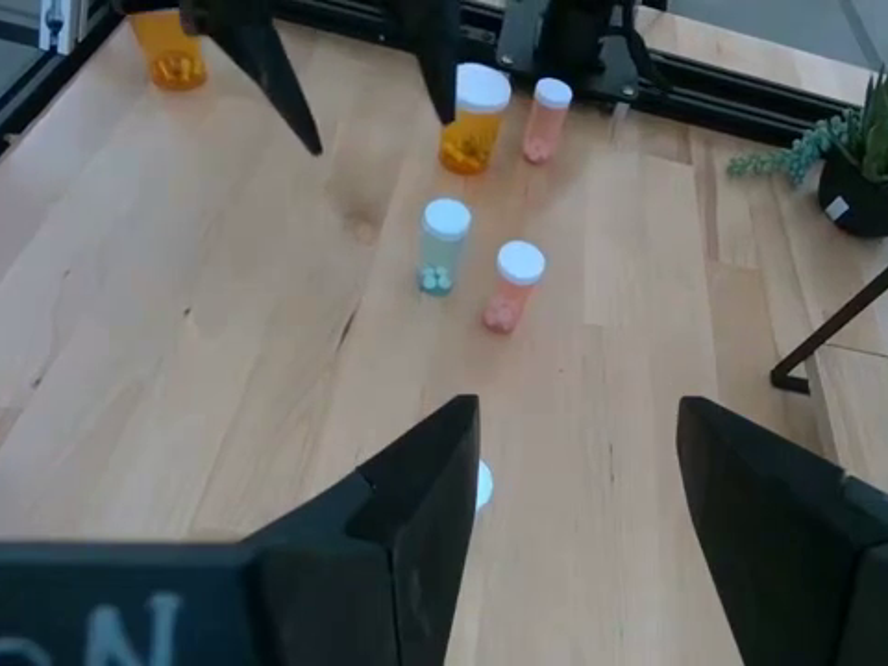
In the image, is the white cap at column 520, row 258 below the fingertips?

no

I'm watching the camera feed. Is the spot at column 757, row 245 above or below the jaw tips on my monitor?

above

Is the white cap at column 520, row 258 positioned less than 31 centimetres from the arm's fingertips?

yes

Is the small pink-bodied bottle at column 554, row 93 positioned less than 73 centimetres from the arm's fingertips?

yes

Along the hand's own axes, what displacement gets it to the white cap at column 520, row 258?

1.3 centimetres to the left; 2.4 centimetres down; 23.1 centimetres forward

